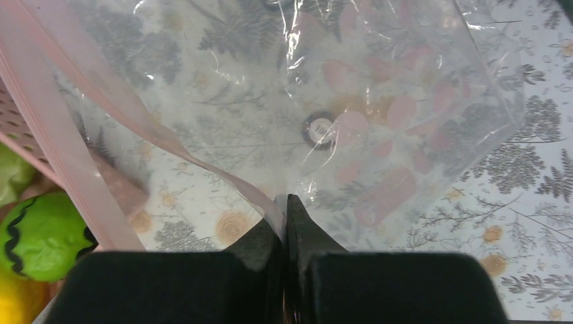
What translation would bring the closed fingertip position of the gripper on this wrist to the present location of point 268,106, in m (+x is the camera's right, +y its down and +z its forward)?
(-0.020, -0.078, 0.149)

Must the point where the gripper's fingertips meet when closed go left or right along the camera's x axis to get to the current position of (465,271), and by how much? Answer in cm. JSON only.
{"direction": "right", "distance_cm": 2.0}

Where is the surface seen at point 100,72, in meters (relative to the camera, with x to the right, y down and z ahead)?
(-0.189, -0.093, 0.289)

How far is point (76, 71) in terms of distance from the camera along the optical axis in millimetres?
288

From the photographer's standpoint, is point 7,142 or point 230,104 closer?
point 7,142

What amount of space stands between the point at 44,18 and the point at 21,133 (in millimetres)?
125

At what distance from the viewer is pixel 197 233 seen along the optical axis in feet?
1.058

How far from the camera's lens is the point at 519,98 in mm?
300

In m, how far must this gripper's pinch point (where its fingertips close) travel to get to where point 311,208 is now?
0.174

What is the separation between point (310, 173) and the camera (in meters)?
0.312

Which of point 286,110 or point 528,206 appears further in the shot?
point 528,206

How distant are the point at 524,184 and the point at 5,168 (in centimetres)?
50.7

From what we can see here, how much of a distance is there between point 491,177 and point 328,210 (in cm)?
18.2

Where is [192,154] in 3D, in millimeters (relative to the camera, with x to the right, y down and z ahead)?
(-102, -12, 306)

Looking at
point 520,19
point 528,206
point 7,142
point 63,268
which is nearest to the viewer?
point 7,142

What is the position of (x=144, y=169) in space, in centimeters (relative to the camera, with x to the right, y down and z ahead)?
(-15.4, 0.4, 30.8)

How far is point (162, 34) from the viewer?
284 millimetres

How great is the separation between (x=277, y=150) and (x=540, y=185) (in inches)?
11.44

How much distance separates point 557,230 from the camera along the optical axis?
12.88 inches

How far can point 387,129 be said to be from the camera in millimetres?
304

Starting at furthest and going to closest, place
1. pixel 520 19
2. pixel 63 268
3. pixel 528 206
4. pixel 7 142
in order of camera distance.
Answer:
pixel 528 206 → pixel 520 19 → pixel 63 268 → pixel 7 142

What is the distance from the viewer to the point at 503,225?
0.325 metres

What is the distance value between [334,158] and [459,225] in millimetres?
161

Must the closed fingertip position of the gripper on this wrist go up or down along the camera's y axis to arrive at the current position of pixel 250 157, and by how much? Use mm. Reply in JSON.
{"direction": "up", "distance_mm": 26}

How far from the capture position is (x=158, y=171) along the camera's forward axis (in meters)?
0.309

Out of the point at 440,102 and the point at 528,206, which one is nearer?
the point at 440,102

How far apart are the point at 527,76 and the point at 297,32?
0.239 m
